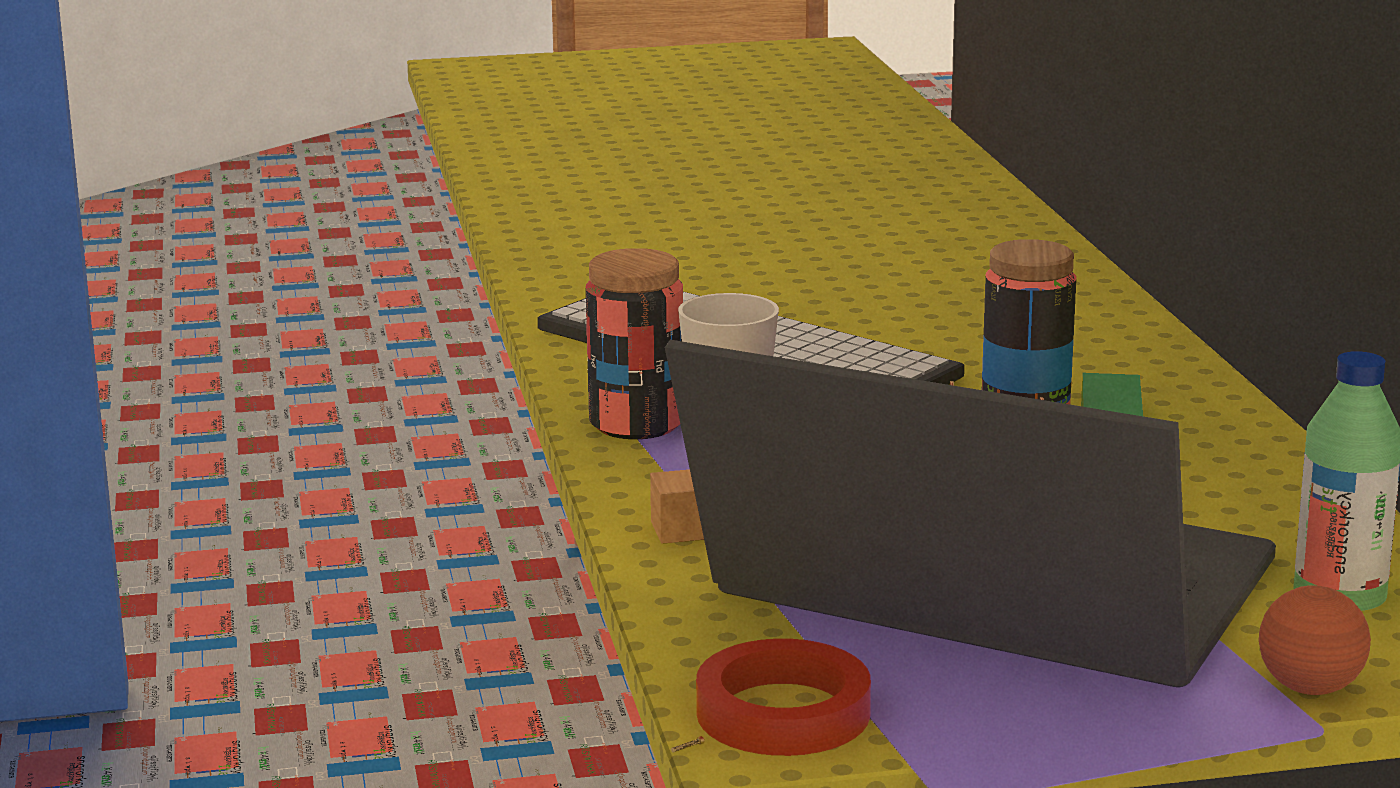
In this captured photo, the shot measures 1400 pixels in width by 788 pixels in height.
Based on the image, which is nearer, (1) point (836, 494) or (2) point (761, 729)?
(2) point (761, 729)

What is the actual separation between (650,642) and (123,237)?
370.7 centimetres

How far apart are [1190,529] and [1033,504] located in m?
0.279

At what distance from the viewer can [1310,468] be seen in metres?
1.627

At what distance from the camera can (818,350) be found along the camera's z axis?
2.066 metres

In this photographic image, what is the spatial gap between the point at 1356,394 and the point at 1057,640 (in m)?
0.255

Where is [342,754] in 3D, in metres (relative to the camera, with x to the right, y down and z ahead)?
(-0.443, 0.447, 3.082)

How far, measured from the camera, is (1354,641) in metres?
1.498

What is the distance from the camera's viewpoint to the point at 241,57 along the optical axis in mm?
5605

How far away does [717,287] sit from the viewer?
7.470ft

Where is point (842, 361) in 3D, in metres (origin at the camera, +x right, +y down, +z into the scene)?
(0.117, -0.027, 2.041)

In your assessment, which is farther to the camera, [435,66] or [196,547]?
[196,547]

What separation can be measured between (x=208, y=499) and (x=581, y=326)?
1829 millimetres

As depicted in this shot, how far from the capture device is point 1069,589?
5.011 feet

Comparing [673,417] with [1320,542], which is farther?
[673,417]

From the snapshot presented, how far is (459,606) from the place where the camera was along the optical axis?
3471mm

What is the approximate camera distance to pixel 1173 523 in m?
1.456
